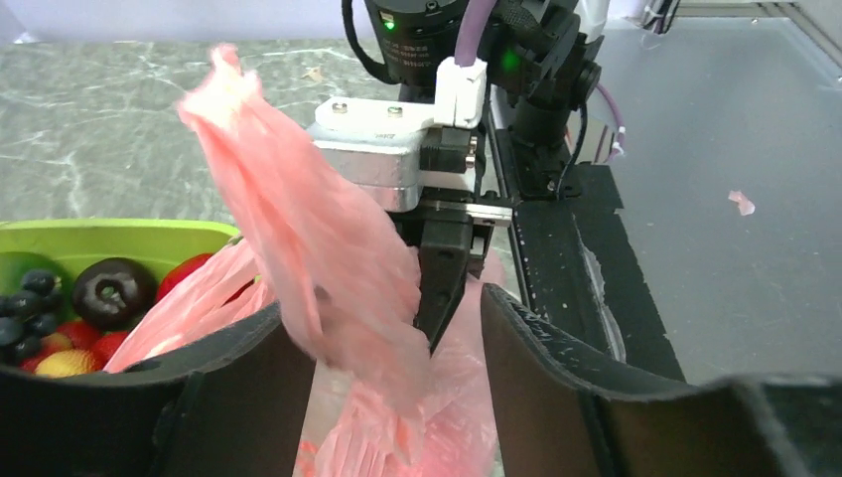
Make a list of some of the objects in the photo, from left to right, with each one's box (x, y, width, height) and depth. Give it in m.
dark grape bunch: [0, 269, 65, 97], 0.289 m
green plastic basket: [0, 219, 238, 63], 0.371 m
red strawberry: [35, 350, 69, 28], 0.285 m
red strawberry: [57, 320, 45, 30], 0.345 m
red strawberry: [89, 331, 40, 32], 0.318 m
red strawberry: [156, 253, 56, 50], 0.337 m

